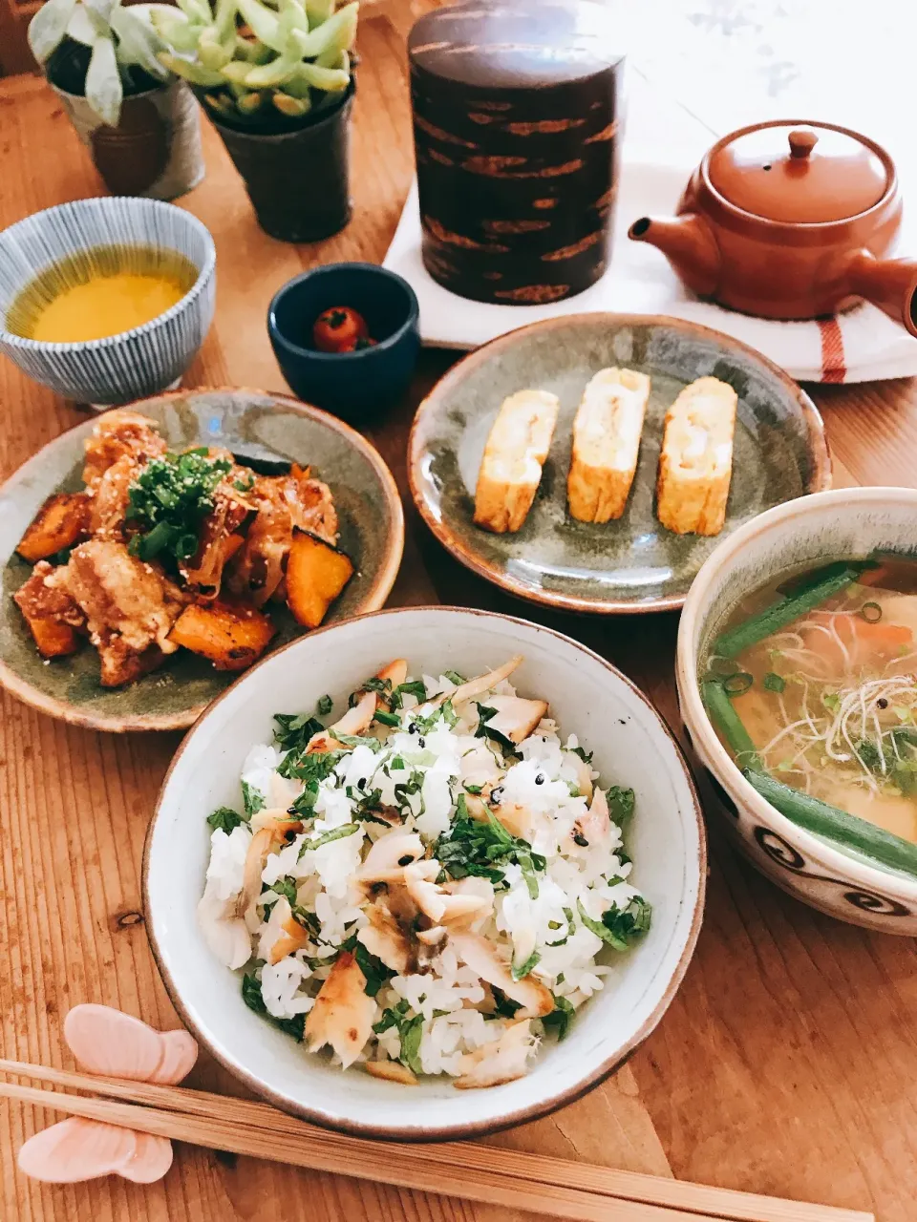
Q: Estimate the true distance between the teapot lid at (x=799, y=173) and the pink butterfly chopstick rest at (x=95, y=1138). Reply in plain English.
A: The segment joining the teapot lid at (x=799, y=173) and the pink butterfly chopstick rest at (x=95, y=1138) has a length of 38.6 centimetres.
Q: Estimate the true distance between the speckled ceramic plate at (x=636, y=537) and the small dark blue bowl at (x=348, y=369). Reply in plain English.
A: The segment joining the speckled ceramic plate at (x=636, y=537) and the small dark blue bowl at (x=348, y=369) has a length of 11.8 centimetres.
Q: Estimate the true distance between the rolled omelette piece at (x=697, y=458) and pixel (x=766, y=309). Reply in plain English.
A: The segment joining the rolled omelette piece at (x=697, y=458) and pixel (x=766, y=309) has a length of 9.1 centimetres.
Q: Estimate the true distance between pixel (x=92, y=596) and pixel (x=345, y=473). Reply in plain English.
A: The segment joining pixel (x=92, y=596) and pixel (x=345, y=473) has a length of 9.8 centimetres.
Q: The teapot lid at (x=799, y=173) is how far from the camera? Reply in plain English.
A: The distance between the camera and the teapot lid at (x=799, y=173) comes out to 44.1 centimetres.
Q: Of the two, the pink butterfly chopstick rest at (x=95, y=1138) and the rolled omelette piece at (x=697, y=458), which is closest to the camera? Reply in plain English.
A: Between the pink butterfly chopstick rest at (x=95, y=1138) and the rolled omelette piece at (x=697, y=458), the one that comes first in depth is the pink butterfly chopstick rest.
